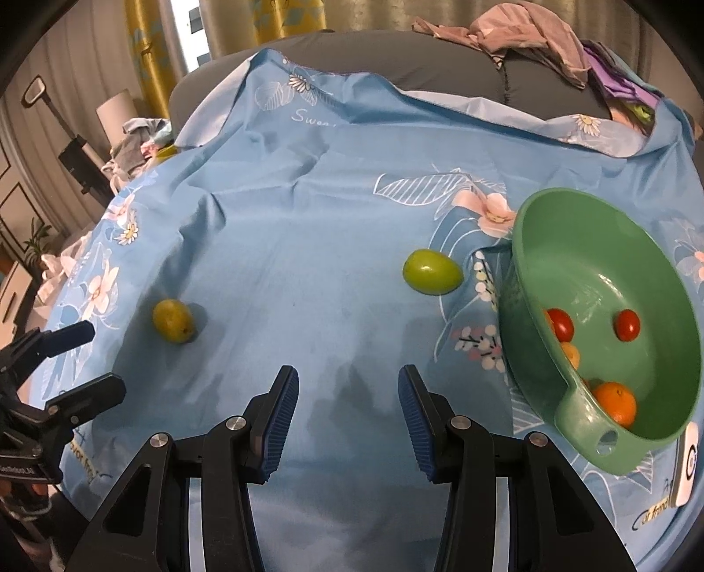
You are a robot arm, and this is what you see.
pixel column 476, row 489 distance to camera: 4.8 cm.
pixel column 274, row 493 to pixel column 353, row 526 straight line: 4.6 cm.
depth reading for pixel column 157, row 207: 30.7 cm.
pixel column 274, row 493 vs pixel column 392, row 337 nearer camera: Pixel column 274, row 493.
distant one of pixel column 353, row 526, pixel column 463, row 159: Pixel column 463, row 159.
